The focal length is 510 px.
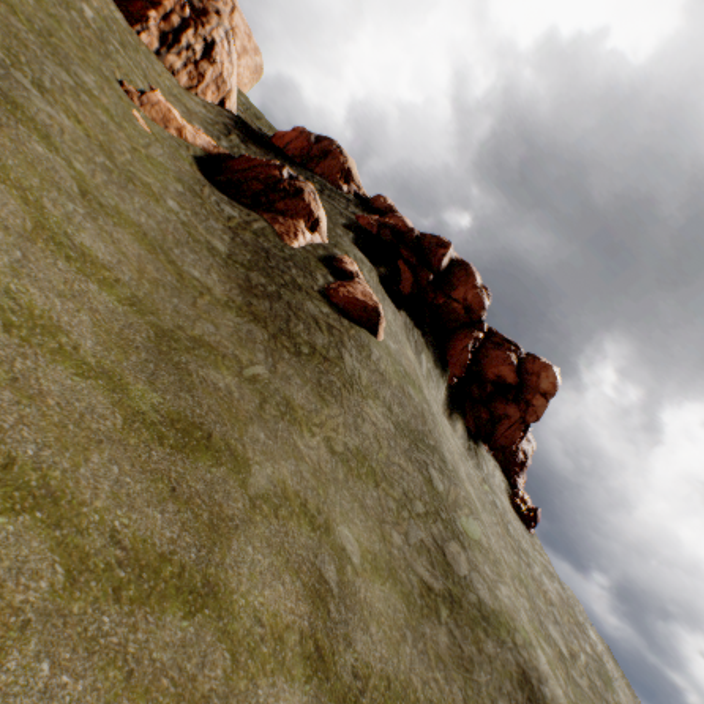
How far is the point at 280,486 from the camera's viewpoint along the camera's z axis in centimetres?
1142

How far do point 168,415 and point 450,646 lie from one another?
33.5ft

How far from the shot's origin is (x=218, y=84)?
3413cm

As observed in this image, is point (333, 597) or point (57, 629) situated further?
point (333, 597)

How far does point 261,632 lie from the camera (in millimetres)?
8404

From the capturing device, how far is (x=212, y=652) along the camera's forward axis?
7.31 m

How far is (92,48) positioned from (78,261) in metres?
14.9

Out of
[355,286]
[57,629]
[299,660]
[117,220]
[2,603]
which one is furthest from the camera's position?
[355,286]

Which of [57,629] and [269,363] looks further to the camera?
[269,363]

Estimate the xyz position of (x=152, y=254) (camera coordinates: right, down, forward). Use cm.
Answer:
(-541, -256, 1411)

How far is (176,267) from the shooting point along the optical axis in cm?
1469

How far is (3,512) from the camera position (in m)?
5.92

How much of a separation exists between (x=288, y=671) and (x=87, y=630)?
4002 mm

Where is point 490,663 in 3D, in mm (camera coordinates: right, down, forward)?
(4135, 9329, 14171)

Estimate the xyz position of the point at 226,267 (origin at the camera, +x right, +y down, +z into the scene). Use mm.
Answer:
(-4230, -2769, 17502)

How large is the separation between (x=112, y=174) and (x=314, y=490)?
35.3 ft

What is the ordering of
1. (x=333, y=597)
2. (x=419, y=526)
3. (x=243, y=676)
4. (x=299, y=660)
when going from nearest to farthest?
(x=243, y=676) < (x=299, y=660) < (x=333, y=597) < (x=419, y=526)

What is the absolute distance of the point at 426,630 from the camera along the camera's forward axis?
13235 mm

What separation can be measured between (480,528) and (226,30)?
32881 mm

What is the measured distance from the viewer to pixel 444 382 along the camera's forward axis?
30.3m

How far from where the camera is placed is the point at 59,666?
5.38 meters

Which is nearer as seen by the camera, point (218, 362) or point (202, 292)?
point (218, 362)

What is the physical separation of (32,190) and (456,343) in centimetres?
2401
